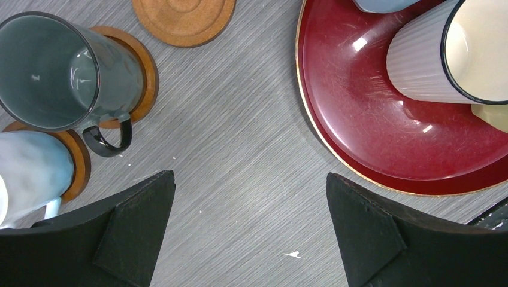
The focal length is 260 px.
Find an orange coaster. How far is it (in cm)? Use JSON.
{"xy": [186, 22], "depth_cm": 26.8}
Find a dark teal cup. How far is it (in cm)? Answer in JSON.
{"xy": [71, 74], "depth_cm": 27.3}
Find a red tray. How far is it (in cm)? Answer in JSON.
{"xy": [419, 146], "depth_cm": 28.7}
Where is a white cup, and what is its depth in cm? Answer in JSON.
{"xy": [428, 80], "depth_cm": 20.6}
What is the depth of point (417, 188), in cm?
28.2
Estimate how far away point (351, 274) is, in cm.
11.1
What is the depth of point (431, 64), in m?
0.192
